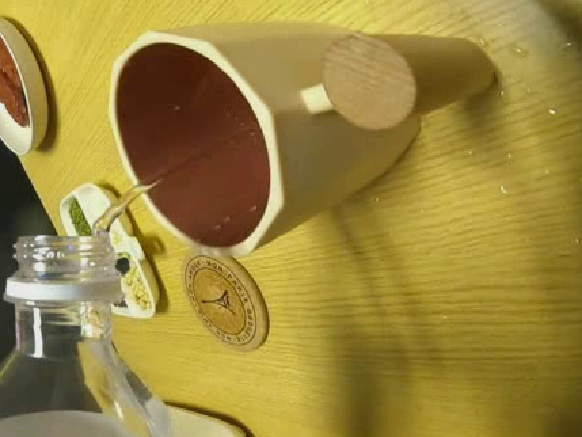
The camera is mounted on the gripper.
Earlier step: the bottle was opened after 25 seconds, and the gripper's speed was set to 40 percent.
**Need depth of the round coaster at x=224, y=299 from the camera. Measure in centimetres.**
34.6 centimeters

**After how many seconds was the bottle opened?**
The bottle was opened after 25 seconds.

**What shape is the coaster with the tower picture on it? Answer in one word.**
Round

**Camera-to-spot at pixel x=191, y=187 range? Measure in centimetres.**
18.0 centimeters

**Which is nearer to us in this shot, the spot at pixel x=337, y=358 or the spot at pixel x=221, y=120?**
The spot at pixel x=221, y=120

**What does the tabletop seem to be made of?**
Wood or wood-look material

**Can you tell how far the small dish at x=6, y=82 is from the camera? Measure in centimetres.**
44.1 centimeters

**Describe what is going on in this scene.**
Clear liquid is being poured from an open, see-through bottle into a cream-coloured mug with a dark reddish inside. The mug is on a yellowish wood-grain table beside a round coaster with a tower design. A small divided dish of green and pale yellow food and a white dish of reddish food are also in view.

